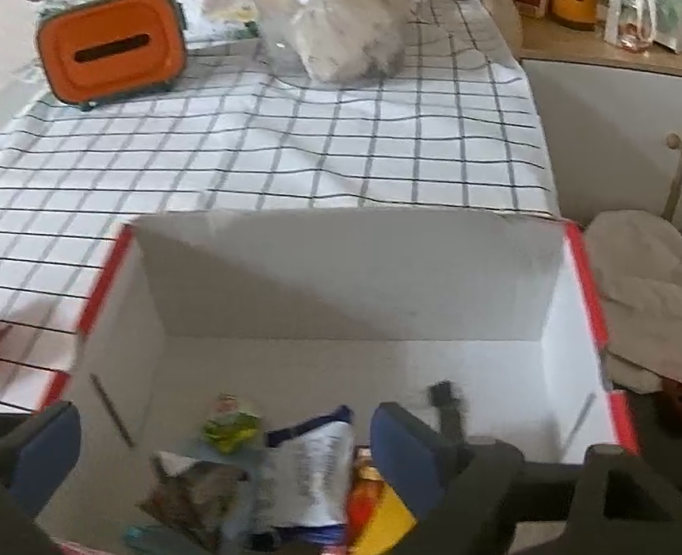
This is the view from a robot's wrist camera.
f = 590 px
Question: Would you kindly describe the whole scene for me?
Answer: An open white cardboard box with red edges holds several small packets, and dark gripper fingers reach in from the bottom of the view. Behind it is a white checked cloth with a few items on it, and a pale cabinet with a wooden top stands to the right.

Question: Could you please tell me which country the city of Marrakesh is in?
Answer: Morocco

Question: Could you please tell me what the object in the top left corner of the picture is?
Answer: It is an orange box with rounded corners and a dark slot in its front, possibly a tissue box.

Question: For this image, determine the depth of the cluttered sideboard @ (651, 90). Tell me briefly.
Answer: Depth: 720 mm.

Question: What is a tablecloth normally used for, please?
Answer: It is normally used to cover a table, protecting its surface and making it look nicer.

